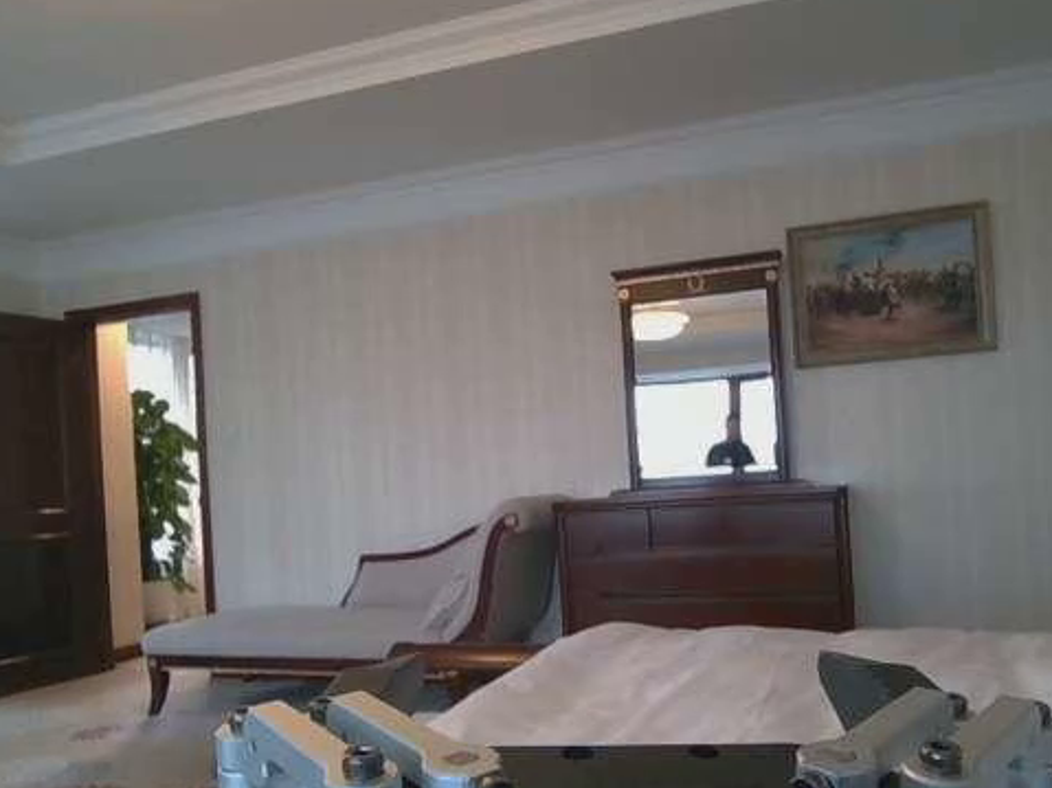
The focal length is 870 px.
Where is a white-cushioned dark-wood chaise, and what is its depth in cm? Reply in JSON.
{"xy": [477, 587], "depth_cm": 333.1}
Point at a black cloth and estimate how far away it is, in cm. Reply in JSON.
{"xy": [732, 451], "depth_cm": 371.9}
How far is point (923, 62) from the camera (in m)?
3.250
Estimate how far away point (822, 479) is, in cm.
363.1
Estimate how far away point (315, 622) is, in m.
3.798
